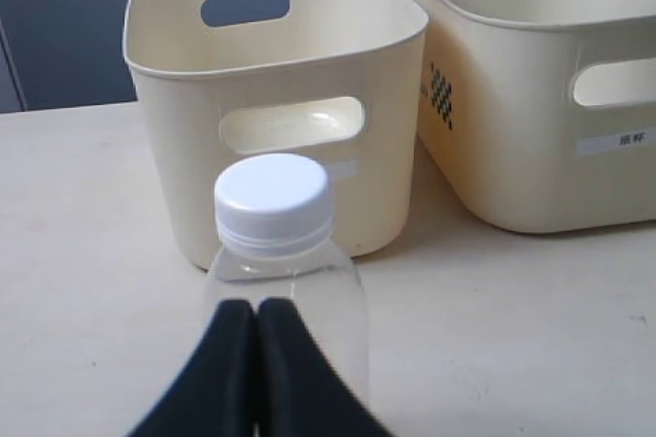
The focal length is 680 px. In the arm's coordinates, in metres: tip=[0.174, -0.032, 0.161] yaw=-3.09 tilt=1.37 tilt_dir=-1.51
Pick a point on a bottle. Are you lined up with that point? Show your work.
Bottle: at (276, 209)
Going straight down, the gripper lands: below the picture
Error right in the picture ≈ 0.006 m
Error up in the picture ≈ 0.090 m
Picture right, in the arm's axes = (cos(yaw), sin(yaw)) = (cos(-3.09), sin(-3.09)) = (-0.999, -0.052)
Picture up, in the arm's axes = (-sin(yaw), cos(yaw)) = (0.052, -0.999)
Move = error right × picture right + error up × picture up = 0.006 × (-0.999, -0.052) + 0.090 × (0.052, -0.999) = (-0.001, -0.090) m
New position = tip + move = (0.174, -0.032) + (-0.001, -0.090) = (0.173, -0.122) m
Length of the move = √((-0.001)² + (-0.090)²) = 0.090 m
Lined up (within 0.02 m)? 0.090 ≥ 0.02, so no
